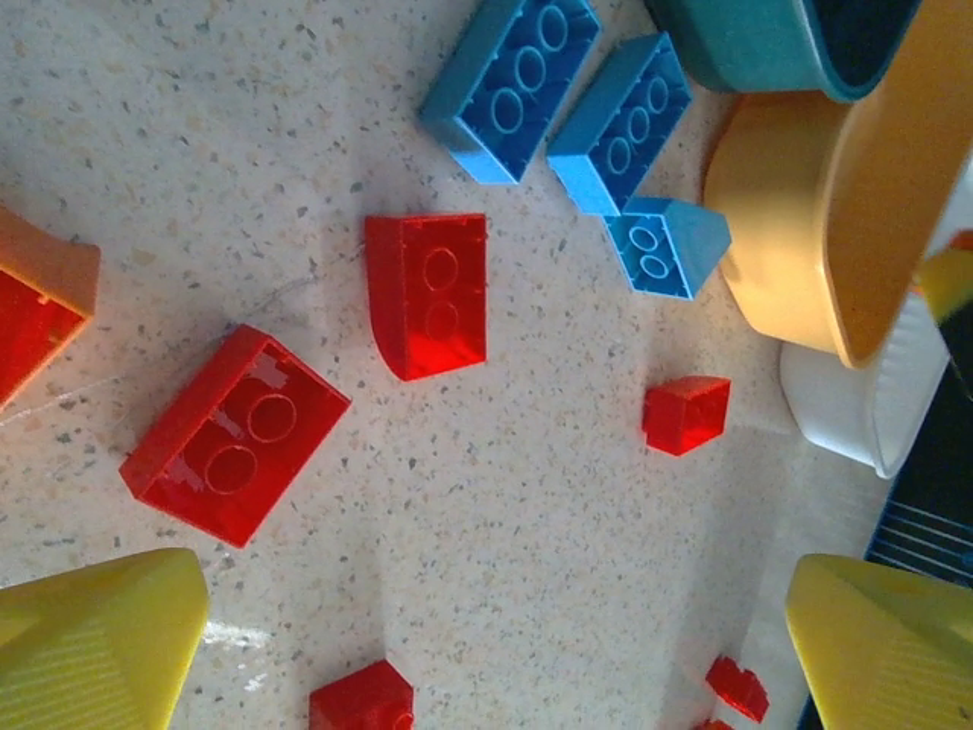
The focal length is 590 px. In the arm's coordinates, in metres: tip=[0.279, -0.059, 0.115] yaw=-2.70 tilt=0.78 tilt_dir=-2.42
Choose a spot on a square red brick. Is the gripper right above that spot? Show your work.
Square red brick: at (233, 434)
Spot straight below the gripper: (272, 432)
Gap right in the image ≈ -0.009 m
Gap up in the image ≈ 0.001 m
Image right, in the arm's axes = (cos(yaw), sin(yaw)) = (cos(-2.70), sin(-2.70)) = (-0.904, -0.427)
Image up, in the arm's axes = (-sin(yaw), cos(yaw)) = (0.427, -0.904)
Move = gap right × image right + gap up × image up = -0.009 × (-0.904, -0.427) + 0.001 × (0.427, -0.904) = (0.009, 0.003) m
Target = tip + move = (0.279, -0.059) + (0.009, 0.003) = (0.288, -0.056) m
Distance to move = √(0.009² + 0.003²) = 0.009 m
Lined up (within 0.02 m)? 0.009 < 0.02, so yes
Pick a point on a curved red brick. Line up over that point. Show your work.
Curved red brick: at (431, 294)
Spot straight below the gripper: (272, 432)
Gap right in the image ≈ 0.052 m
Gap up in the image ≈ 0.030 m
Image right, in the arm's axes = (cos(yaw), sin(yaw)) = (cos(-2.70), sin(-2.70)) = (-0.904, -0.427)
Image up, in the arm's axes = (-sin(yaw), cos(yaw)) = (0.427, -0.904)
Move = gap right × image right + gap up × image up = 0.052 × (-0.904, -0.427) + 0.030 × (0.427, -0.904) = (-0.034, -0.049) m
Target = tip + move = (0.279, -0.059) + (-0.034, -0.049) = (0.245, -0.108) m
Distance to move = √((-0.034)² + (-0.049)²) = 0.060 m
Lined up before moving (within 0.02 m)? 0.060 ≥ 0.02, so no
